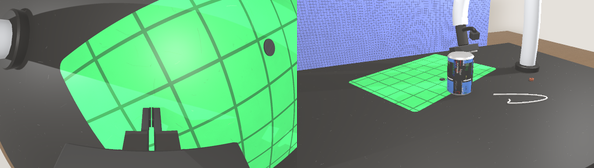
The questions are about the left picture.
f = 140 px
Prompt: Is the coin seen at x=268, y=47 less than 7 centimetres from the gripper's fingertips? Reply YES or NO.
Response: NO

